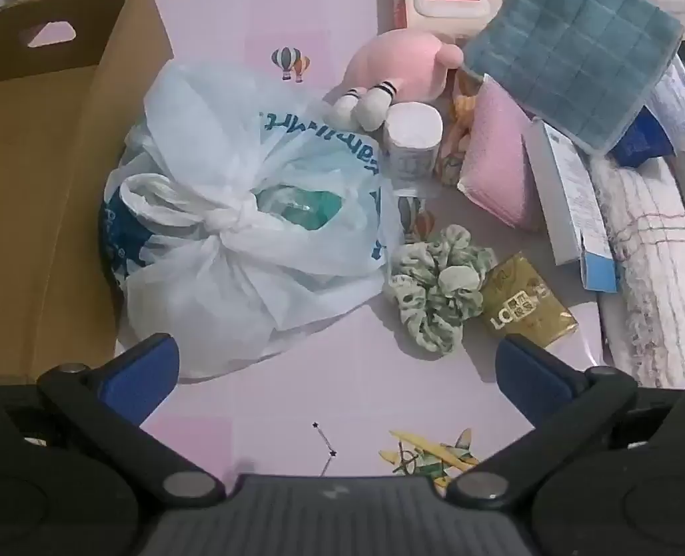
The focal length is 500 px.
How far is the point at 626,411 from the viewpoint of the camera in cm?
7.7

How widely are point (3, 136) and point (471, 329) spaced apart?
489 millimetres

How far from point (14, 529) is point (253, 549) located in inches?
1.19

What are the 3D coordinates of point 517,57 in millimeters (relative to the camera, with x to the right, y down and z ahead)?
(157, -196, 392)

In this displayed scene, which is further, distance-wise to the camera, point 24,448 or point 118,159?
point 118,159

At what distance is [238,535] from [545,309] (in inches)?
13.39

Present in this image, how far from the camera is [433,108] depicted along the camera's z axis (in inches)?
15.66

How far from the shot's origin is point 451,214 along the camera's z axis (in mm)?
405

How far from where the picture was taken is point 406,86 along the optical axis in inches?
15.84

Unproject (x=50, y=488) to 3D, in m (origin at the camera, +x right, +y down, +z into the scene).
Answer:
(-0.038, 0.029, 0.053)

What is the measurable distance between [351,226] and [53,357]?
22.1 cm

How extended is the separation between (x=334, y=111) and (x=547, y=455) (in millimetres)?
366

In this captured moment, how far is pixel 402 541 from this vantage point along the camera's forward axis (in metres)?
0.050

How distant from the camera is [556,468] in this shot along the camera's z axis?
0.063m

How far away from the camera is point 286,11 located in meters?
0.467

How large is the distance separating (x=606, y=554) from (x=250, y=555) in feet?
0.131

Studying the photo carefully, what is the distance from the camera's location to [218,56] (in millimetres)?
441

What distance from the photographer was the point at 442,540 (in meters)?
0.050

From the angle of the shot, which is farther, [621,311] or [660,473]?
[621,311]

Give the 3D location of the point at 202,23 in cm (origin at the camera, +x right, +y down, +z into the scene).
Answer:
(-15.0, -27.1, 46.5)

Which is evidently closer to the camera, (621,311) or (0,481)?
(0,481)
